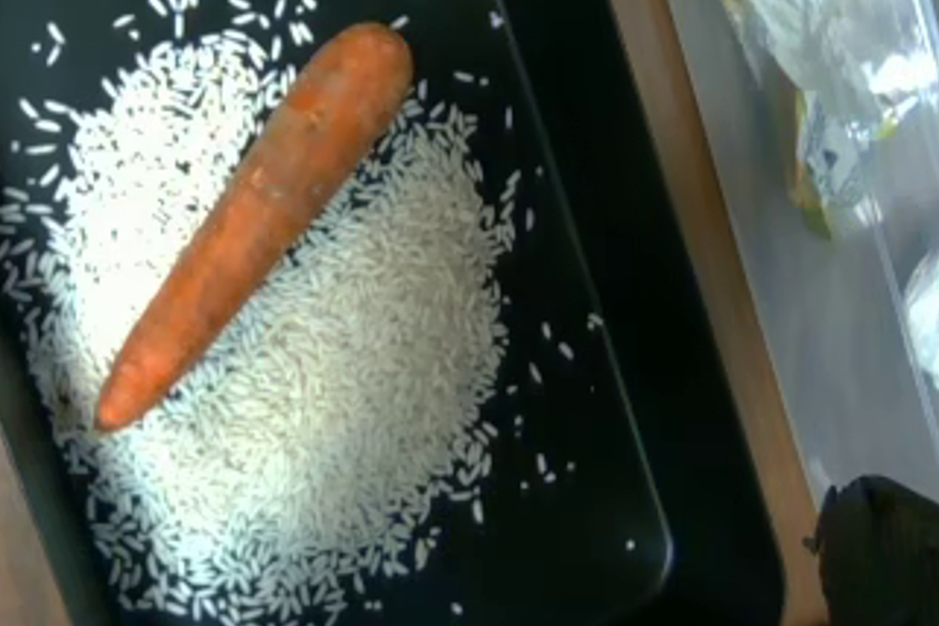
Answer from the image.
The black tray @ (612, 574) is the destination. Which way should the carrot be pushed: left or right? Answer in JSON.
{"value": "right"}

Vertically in the image, from the black tray @ (612, 574) to the carrot: up or down? Answer in JSON.
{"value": "up"}

Is the carrot small enough across to fit between gripper fingers set to 0.04 m? Answer in JSON.
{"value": true}

